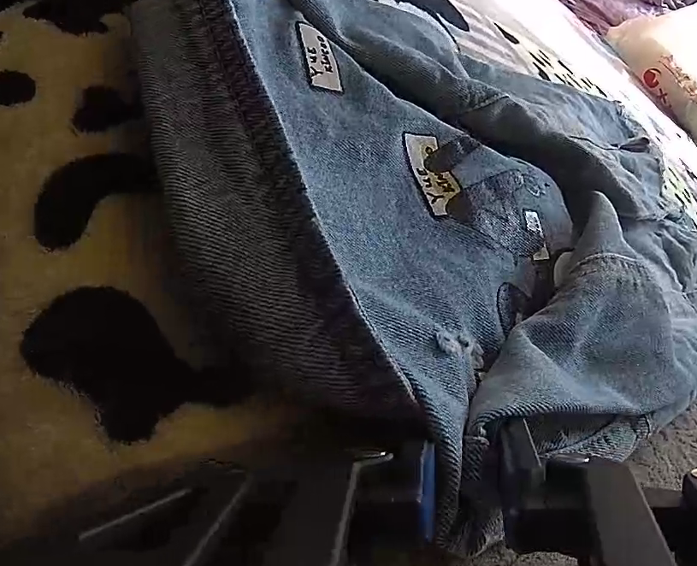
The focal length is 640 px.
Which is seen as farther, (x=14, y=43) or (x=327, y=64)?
(x=327, y=64)

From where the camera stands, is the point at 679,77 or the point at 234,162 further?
the point at 679,77

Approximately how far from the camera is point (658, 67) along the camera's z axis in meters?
1.08

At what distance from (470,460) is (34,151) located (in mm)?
133

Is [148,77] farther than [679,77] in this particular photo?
No

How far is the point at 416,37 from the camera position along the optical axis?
0.28m

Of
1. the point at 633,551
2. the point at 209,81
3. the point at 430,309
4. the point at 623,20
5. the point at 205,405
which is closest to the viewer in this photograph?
the point at 633,551

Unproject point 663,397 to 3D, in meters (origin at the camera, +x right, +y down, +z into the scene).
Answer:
(0.118, 0.045, 0.218)

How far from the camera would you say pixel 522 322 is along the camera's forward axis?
0.20 m

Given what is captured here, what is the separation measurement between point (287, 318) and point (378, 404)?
2.7 centimetres

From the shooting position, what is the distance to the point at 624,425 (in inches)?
7.99

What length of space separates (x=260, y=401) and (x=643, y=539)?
0.10 metres

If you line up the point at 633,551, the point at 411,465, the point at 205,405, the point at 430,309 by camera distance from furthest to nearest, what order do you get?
the point at 430,309 > the point at 205,405 > the point at 411,465 > the point at 633,551

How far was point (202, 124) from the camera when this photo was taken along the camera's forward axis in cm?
15.4

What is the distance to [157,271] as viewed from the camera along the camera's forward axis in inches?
5.93

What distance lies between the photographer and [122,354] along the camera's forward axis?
0.13 m

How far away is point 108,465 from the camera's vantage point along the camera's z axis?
119mm

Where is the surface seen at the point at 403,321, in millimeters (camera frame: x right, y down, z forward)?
(14, 10, 163)

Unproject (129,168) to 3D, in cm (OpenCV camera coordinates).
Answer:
(-6.0, -3.0, 16.3)

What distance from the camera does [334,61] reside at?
0.743 feet

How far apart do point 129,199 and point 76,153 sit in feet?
0.07

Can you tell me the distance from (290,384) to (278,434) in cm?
1.2

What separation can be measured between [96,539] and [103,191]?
0.11 metres
